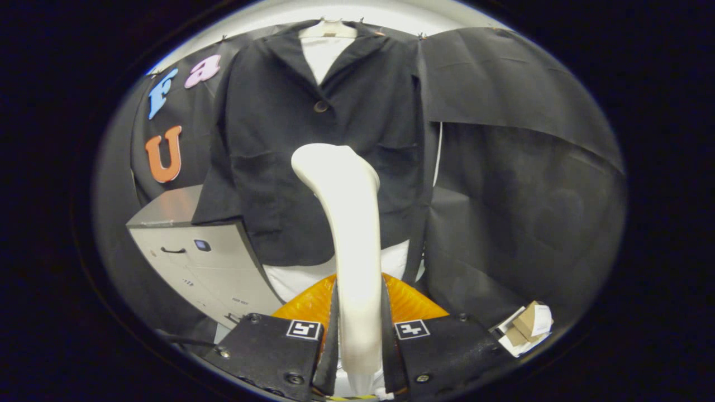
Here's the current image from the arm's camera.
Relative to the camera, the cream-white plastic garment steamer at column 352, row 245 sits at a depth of 11.7 cm.
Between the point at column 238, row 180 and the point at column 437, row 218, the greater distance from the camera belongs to the point at column 437, row 218.
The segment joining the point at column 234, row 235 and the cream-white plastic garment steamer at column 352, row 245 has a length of 31.2 cm.
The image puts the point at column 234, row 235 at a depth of 29.3 cm.
